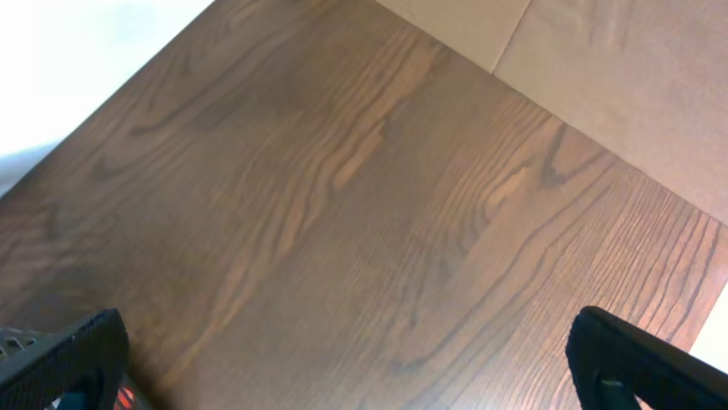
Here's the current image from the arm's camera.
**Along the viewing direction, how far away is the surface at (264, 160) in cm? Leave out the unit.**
54.7

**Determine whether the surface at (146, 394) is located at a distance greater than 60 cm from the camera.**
No.

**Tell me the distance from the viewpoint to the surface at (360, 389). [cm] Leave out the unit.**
47.3

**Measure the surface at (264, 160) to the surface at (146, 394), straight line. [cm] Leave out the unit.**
32.0

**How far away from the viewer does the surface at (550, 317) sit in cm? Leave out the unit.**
49.9

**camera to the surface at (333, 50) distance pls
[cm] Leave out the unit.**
59.5

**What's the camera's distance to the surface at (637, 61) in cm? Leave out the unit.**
43.1

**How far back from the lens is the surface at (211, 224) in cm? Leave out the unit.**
52.3

